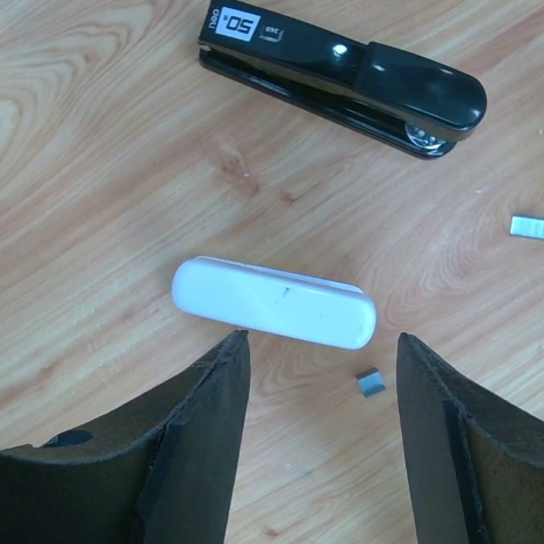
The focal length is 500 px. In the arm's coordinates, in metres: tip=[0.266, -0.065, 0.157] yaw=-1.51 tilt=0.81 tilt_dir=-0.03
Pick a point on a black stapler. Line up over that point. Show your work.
Black stapler: pixel (380, 90)
Where the gripper would land: (301, 301)
Offset right in the picture ≈ 0.035 m
Offset up in the picture ≈ 0.101 m
Picture right, in the arm's axes = (cos(yaw), sin(yaw)) = (cos(-1.51), sin(-1.51)) = (0.061, -0.998)
Picture up, in the arm's axes = (-sin(yaw), cos(yaw)) = (0.998, 0.061)
Move = offset right × picture right + offset up × picture up = 0.035 × (0.061, -0.998) + 0.101 × (0.998, 0.061) = (0.103, -0.029) m
New position = tip + move = (0.266, -0.065) + (0.103, -0.029) = (0.369, -0.094) m
Length of the move = √(0.103² + (-0.029)²) = 0.107 m
Already lined up (within 0.02 m)? 0.107 ≥ 0.02, so no
